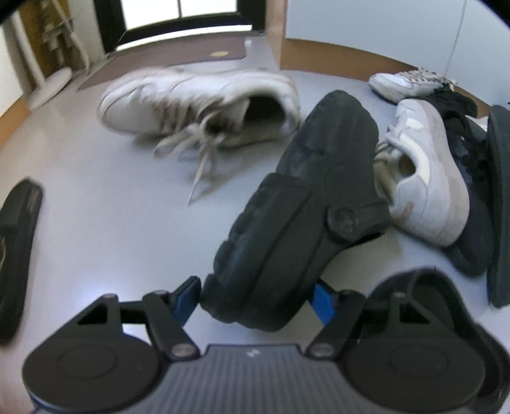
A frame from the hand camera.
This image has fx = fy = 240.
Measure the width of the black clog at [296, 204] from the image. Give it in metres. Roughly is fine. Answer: 0.06
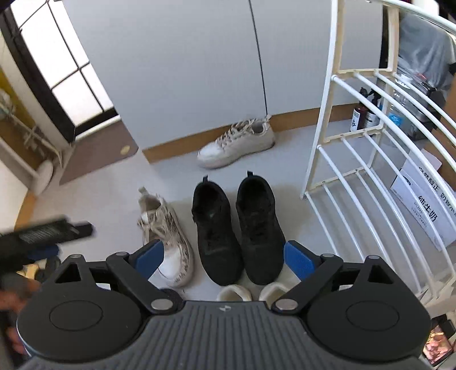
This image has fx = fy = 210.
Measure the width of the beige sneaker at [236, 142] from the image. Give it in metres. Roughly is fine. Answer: 0.10
